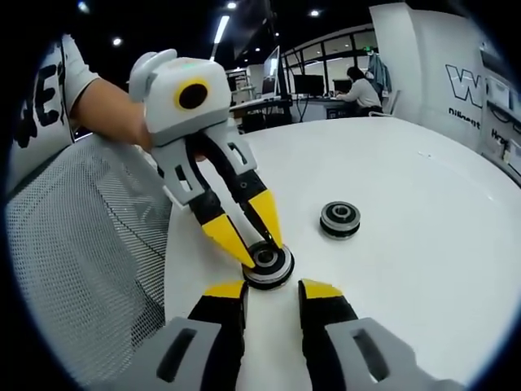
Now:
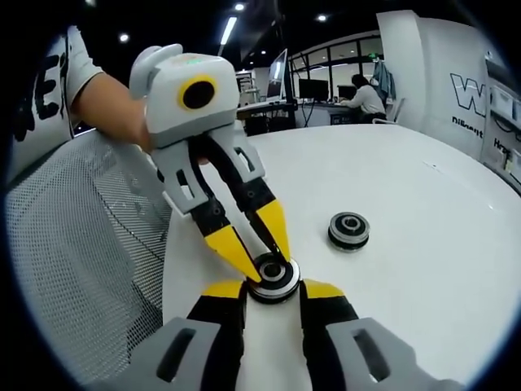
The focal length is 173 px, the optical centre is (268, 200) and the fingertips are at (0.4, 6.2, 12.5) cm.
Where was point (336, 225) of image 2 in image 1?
[327, 213]
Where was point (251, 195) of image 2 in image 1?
[244, 185]
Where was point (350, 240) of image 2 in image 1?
[341, 228]
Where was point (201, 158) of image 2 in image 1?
[198, 155]
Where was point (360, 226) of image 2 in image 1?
[350, 213]
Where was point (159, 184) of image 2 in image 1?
[159, 180]
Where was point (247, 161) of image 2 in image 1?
[240, 155]
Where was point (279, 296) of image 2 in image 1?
[272, 281]
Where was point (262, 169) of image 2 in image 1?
[254, 162]
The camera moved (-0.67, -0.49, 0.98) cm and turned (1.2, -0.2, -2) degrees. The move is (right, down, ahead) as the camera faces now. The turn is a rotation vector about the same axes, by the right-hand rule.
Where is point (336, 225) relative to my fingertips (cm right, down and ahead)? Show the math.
Same point in image 1: (327, 213)
Lens distortion: small
Corrected for the turn = (327, 213) rotated by (-1.2, 0.2, 2) degrees = (327, 219)
Shift in x = 327 - 336 = -9 px, too small to triangulate
Estimated depth ≈ 15.9 cm
Right of the camera ≈ 6.7 cm
Down from the camera ≈ 2.5 cm
Offset = (right, down, depth) - fingertips = (6.7, 2.5, 15.9) - (0.4, 6.2, 12.5) = (6.3, -3.7, 3.4) cm
Between the fingers? no
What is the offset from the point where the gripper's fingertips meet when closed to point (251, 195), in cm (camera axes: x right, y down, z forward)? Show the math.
Same point in image 1: (244, 185)
Lens distortion: small
Corrected for the turn = (244, 185) rotated by (-1.2, 0.2, 2) degrees = (245, 188)
Shift in y = 188 - 195 = -7 px, too small to triangulate
Estimated depth ≈ 13.2 cm
Right of the camera = (x - centre x) * depth / focal length = (251 - 268) * 13.2 / 173 = -1.3 cm
Down from the camera = (y - centre y) * depth / focal length = (195 - 200) * 13.2 / 173 = -0.4 cm
Offset = (right, down, depth) - fingertips = (-1.3, -0.4, 13.2) - (0.4, 6.2, 12.5) = (-1.7, -6.6, 0.7) cm
Between the fingers? no
